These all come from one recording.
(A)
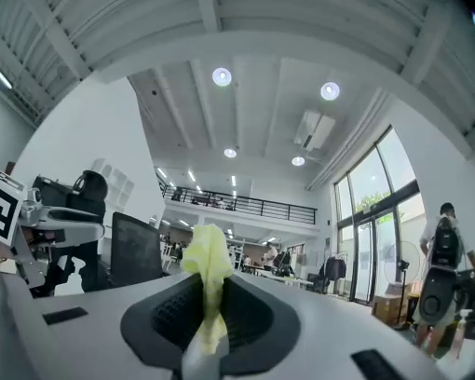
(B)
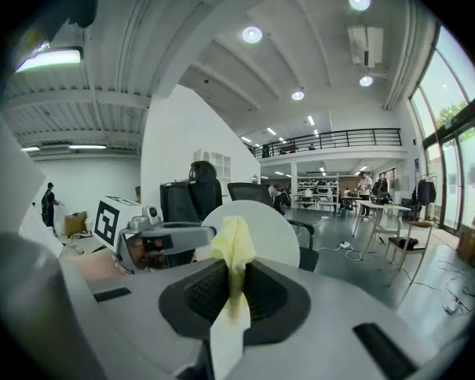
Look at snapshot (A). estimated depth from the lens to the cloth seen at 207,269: 0.09 m
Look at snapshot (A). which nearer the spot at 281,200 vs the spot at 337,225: the spot at 337,225
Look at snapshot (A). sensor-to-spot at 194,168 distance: 6.37 m
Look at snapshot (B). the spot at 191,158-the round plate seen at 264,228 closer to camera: the round plate seen at 264,228
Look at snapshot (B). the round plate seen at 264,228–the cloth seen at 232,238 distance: 0.06 m
